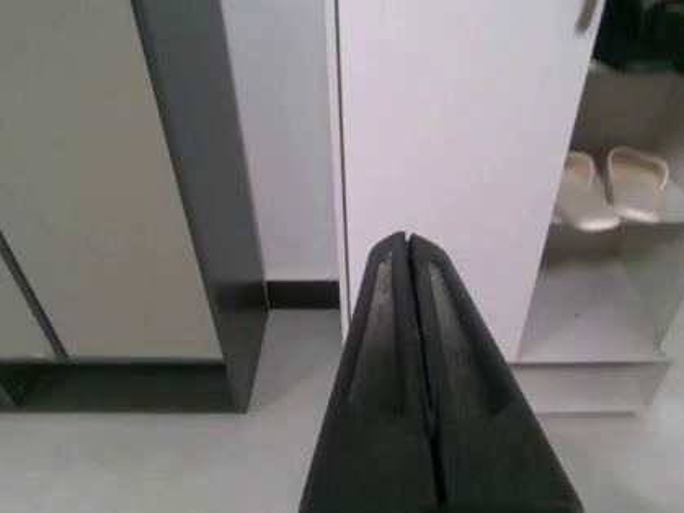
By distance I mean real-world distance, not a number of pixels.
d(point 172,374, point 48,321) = 22.3 centimetres.
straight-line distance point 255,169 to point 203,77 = 23.3 centimetres.
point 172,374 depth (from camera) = 88.9 centimetres.
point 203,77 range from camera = 63.4 centimetres.
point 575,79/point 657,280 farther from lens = Point 657,280.
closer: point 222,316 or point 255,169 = Point 222,316.
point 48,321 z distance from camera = 73.1 centimetres.
